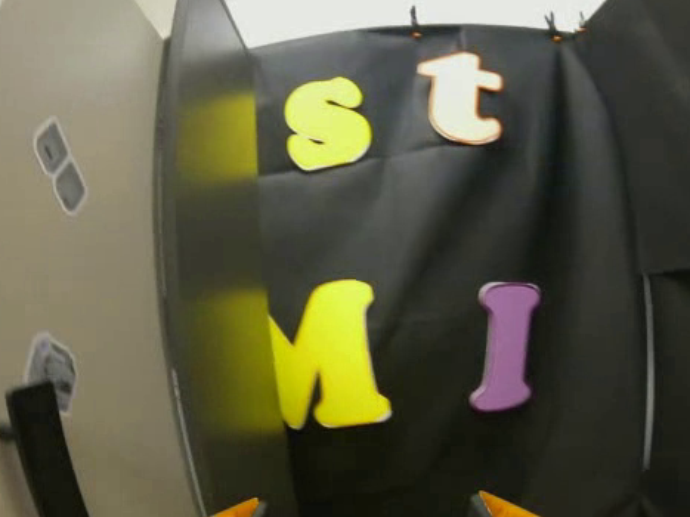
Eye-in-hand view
Guess how far the spot at (293, 390) is from the lens. Tell me briefly.
=> Depth: 94.8 centimetres.
If I'm looking through this camera, how far away is the spot at (353, 455)? Tell me briefly.
=> Approximately 91.1 centimetres.
depth of the spot at (0, 213)
Tell me briefly.
=> I'd say 20.4 centimetres.
